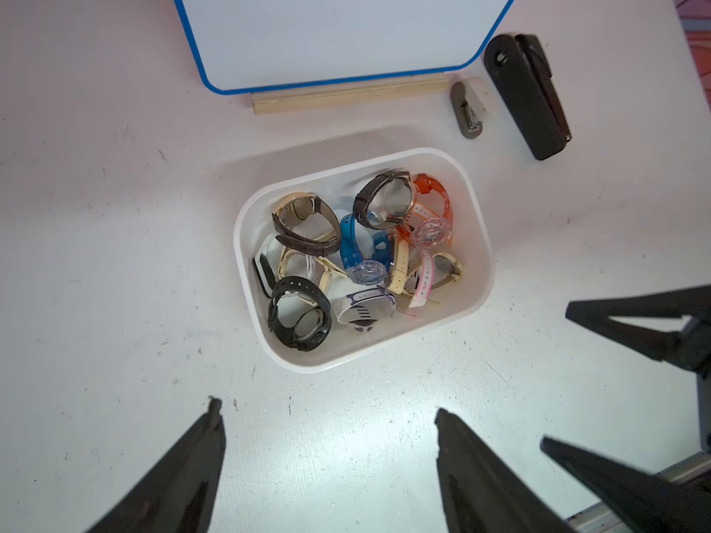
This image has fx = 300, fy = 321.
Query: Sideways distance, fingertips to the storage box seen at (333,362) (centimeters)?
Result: Right by 0.6 cm.
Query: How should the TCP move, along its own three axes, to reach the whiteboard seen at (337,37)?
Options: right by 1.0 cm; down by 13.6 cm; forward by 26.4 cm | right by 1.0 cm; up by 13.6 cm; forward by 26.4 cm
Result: right by 1.0 cm; up by 13.6 cm; forward by 26.4 cm
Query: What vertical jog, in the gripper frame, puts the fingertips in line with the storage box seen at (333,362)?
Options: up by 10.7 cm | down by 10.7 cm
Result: down by 10.7 cm
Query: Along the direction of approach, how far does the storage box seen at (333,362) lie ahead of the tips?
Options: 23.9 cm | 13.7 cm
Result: 13.7 cm
